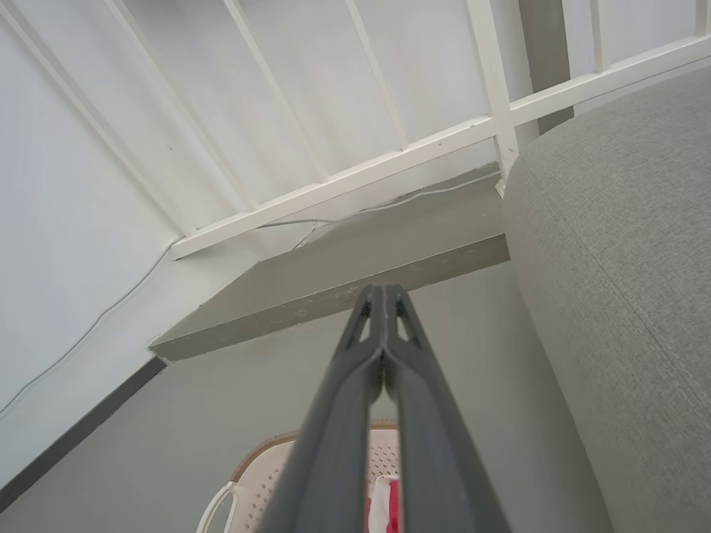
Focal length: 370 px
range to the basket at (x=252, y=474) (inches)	18.7
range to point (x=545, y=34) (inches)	30.3
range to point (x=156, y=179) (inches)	33.4
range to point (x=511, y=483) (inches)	17.4
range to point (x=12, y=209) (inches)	28.9
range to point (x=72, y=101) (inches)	28.8
